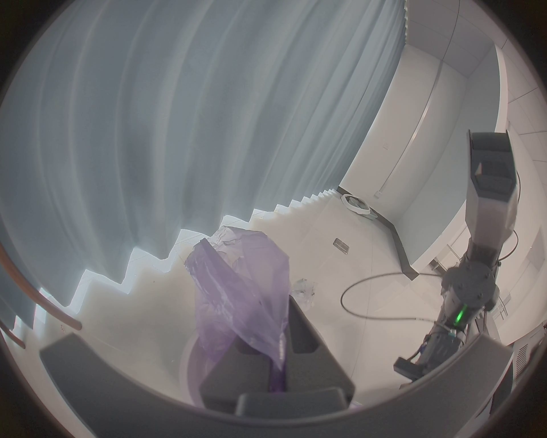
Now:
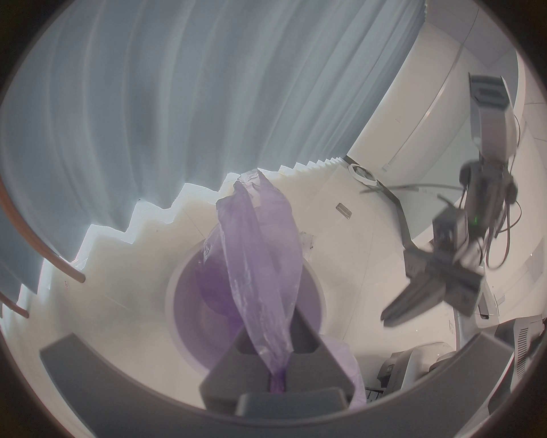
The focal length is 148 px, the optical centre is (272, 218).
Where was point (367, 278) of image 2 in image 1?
[370, 313]
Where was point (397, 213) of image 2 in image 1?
[393, 238]
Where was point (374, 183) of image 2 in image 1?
[368, 211]
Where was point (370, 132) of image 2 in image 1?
[360, 162]
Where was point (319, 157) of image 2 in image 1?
[313, 192]
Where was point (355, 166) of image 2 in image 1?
[347, 196]
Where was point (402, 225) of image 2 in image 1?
[399, 250]
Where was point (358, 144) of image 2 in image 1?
[350, 173]
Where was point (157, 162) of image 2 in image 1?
[152, 215]
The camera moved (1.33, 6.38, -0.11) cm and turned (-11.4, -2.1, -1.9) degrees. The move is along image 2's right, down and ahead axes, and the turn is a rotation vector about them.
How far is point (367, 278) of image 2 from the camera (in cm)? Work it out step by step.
Same point in image 1: (370, 313)
Lens distortion: too large to triangulate
Estimated depth ≈ 61.9 cm
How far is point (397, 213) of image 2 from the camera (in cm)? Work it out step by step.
Same point in image 1: (393, 238)
Lens distortion: too large to triangulate
Estimated depth ≈ 149.2 cm
